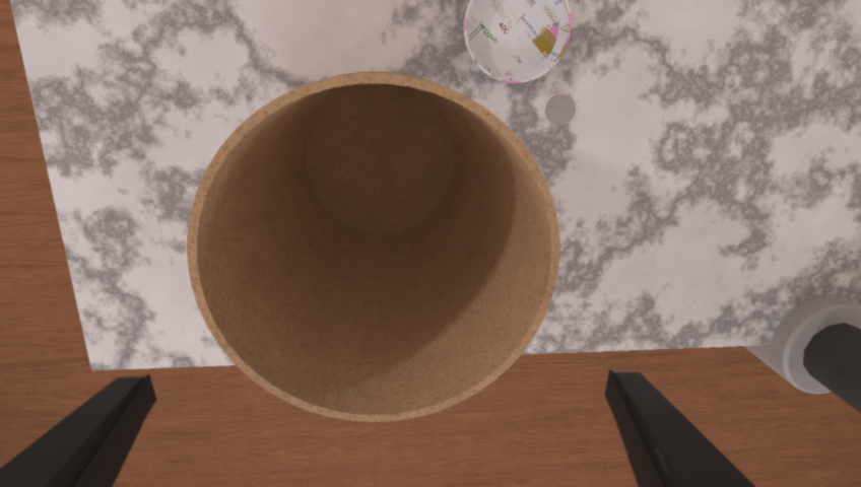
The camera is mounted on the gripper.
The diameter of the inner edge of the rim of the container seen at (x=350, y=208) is 13 cm.
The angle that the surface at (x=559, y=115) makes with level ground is 0°.
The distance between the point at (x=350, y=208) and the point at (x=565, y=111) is 18 cm.
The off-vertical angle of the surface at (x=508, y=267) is 1°.
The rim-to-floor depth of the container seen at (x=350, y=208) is 22 cm.
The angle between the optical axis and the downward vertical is 19°.
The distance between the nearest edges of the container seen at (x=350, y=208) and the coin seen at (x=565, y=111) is 7 cm.
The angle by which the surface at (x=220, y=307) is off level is 90°.
